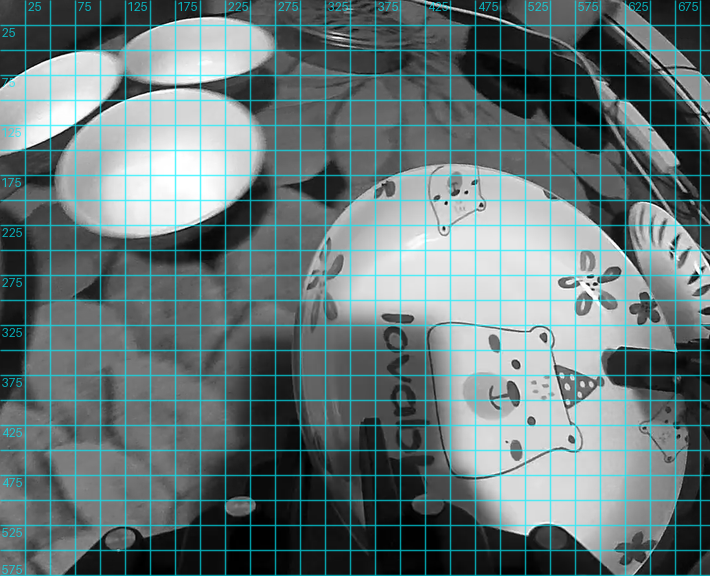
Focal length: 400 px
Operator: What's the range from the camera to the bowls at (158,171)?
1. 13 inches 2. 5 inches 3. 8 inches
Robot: 3
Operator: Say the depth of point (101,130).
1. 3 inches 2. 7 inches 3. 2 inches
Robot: 2
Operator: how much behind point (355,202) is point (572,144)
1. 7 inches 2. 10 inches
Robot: 2
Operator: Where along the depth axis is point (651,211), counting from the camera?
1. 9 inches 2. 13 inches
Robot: 2
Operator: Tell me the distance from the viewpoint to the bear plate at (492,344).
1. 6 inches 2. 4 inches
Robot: 1
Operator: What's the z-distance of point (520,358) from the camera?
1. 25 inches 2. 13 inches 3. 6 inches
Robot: 3
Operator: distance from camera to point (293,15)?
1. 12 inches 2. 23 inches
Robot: 1
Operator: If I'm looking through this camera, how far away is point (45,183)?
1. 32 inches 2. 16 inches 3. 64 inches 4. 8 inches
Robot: 4
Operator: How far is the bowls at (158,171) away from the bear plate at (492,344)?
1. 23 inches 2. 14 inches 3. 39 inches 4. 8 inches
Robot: 4
